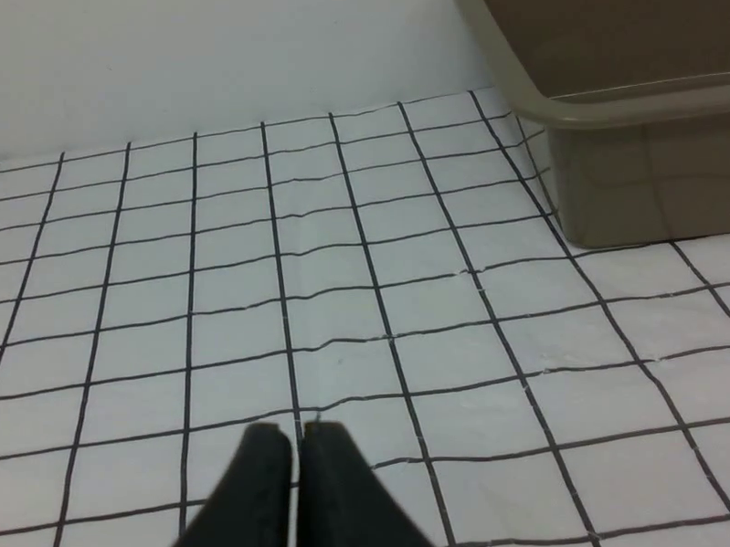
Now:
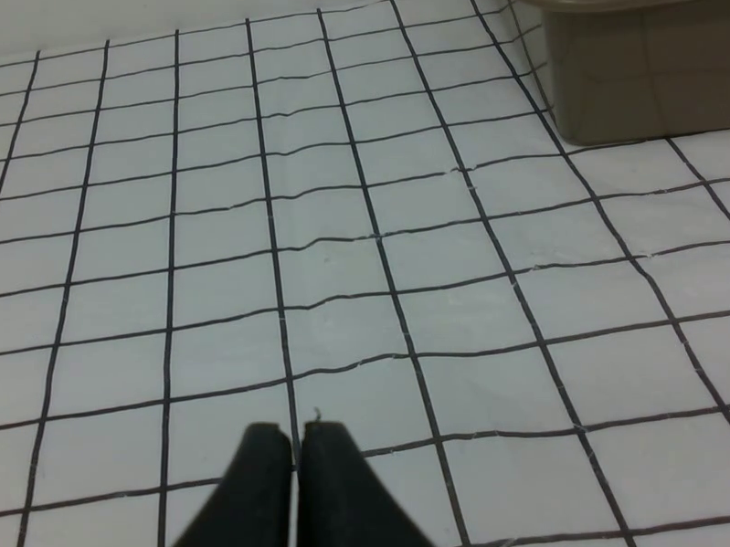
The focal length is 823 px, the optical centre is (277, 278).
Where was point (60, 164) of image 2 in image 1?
[82, 264]
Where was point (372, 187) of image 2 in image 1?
[384, 288]
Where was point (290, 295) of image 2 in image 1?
[305, 396]
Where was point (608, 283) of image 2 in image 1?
[617, 387]
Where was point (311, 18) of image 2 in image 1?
[323, 122]
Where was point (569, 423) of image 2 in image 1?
[583, 530]
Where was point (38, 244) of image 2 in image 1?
[59, 343]
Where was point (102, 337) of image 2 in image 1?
[120, 438]
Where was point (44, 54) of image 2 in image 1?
[68, 156]
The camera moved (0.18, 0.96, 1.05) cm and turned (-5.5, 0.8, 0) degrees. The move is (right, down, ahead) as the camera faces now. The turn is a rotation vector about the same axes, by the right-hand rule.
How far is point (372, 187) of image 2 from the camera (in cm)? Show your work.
Same point in image 1: (384, 288)
Lens distortion: small
Corrected for the turn = (384, 288) rotated by (5.5, -0.8, 0) degrees = (373, 209)
Parallax in y = 209 - 187 = 22 px
Pixels from centre = 209 - 278 = -69 px
Depth = (focal length * move down - pixels from centre * move ahead) / parallax = (823 * 0.96 - (-69) * 1.05) / 22 = (790.08 - (-72.45)) / 22 = 862.53 / 22 = 39.2 cm
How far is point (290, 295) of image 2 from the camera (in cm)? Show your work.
Same point in image 1: (305, 396)
Lens distortion: small
Corrected for the turn = (305, 396) rotated by (5.5, -0.8, 0) degrees = (293, 316)
Parallax in y = 316 - 295 = 21 px
Pixels from centre = 316 - 278 = 38 px
Depth = (focal length * move down - pixels from centre * move ahead) / parallax = (823 * 0.96 - 38 * 1.05) / 21 = (790.08 - 39.9) / 21 = 750.18 / 21 = 35.7 cm
